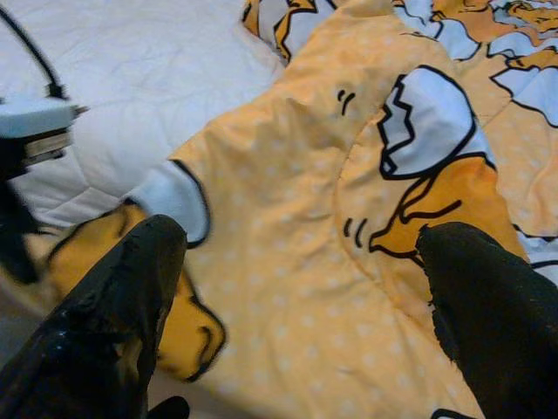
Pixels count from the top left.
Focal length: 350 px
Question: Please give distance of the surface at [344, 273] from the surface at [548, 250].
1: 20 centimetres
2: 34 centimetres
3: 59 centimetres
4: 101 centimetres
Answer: 1

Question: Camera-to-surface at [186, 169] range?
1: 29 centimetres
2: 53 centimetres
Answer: 1

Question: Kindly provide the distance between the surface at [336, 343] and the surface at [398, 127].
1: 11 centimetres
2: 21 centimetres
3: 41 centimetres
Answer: 2

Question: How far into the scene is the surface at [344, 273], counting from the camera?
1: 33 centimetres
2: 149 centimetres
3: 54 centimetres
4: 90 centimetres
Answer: 1

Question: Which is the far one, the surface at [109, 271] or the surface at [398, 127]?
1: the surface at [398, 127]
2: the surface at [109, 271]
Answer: 1

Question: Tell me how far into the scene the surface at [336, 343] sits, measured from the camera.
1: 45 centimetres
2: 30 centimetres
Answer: 2

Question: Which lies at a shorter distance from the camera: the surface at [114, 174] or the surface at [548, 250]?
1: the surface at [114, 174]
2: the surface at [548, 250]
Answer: 2

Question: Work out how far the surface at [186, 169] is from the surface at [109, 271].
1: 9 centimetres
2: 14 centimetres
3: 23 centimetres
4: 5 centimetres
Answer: 3

